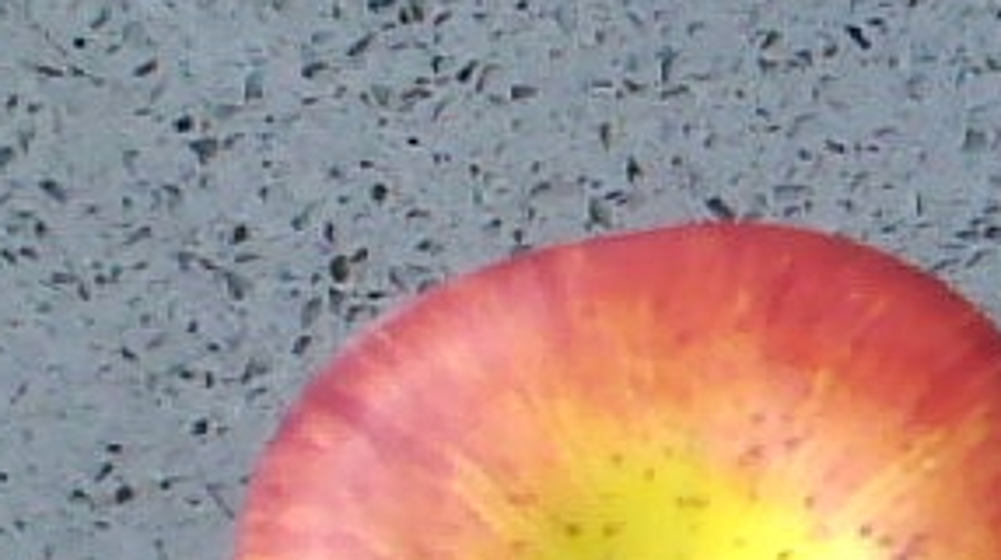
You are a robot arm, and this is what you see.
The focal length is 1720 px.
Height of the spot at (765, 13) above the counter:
0.0 centimetres
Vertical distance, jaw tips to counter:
4.5 centimetres
